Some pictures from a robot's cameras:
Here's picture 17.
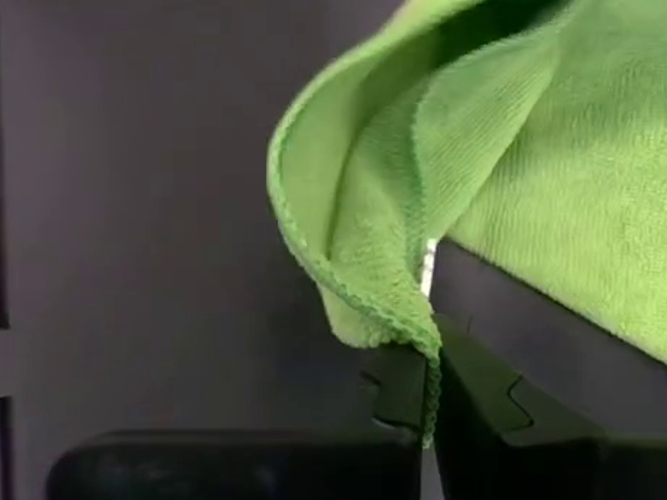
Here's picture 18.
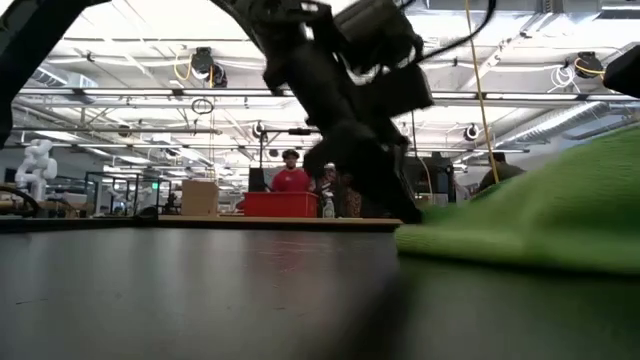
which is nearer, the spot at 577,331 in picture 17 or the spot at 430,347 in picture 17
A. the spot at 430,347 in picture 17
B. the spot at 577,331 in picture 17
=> A.
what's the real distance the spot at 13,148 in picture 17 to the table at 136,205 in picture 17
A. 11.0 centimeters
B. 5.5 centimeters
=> B.
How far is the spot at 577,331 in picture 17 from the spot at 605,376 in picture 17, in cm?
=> 1.8 centimeters.
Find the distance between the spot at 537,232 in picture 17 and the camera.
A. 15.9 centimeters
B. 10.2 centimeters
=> A.
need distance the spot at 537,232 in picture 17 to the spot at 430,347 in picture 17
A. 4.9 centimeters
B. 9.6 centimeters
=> B.
